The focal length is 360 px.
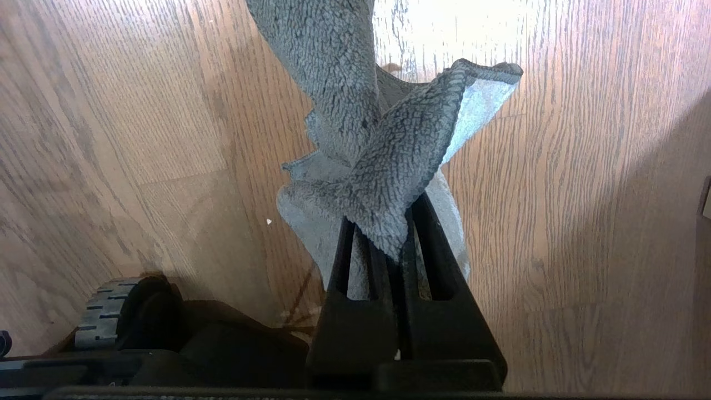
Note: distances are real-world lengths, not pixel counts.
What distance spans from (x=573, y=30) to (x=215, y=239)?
1.684 ft

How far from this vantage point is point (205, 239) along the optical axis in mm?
513

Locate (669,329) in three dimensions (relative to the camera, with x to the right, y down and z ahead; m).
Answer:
(0.506, 0.198, 0.581)

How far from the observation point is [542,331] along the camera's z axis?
0.591m

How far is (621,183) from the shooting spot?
0.471 m

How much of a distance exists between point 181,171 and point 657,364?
2.699ft

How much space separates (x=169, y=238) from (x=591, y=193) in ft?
1.916

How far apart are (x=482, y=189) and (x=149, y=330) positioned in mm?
471

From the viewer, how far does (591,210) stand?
48.8cm

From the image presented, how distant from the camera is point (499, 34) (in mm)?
392

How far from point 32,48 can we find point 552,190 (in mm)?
656

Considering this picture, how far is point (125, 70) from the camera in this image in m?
0.422

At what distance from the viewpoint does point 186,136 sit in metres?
0.453

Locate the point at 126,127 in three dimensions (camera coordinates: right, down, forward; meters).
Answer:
(-0.287, -0.098, 0.450)

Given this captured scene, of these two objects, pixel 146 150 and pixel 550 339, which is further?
pixel 550 339

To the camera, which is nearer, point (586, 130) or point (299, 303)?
point (586, 130)

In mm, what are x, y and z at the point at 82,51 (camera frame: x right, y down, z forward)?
(-316, -179, 415)

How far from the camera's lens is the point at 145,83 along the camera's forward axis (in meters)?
0.427

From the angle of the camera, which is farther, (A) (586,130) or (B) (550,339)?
(B) (550,339)

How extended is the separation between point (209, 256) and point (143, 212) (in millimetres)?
107

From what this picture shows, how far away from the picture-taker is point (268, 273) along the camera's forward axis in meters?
0.531
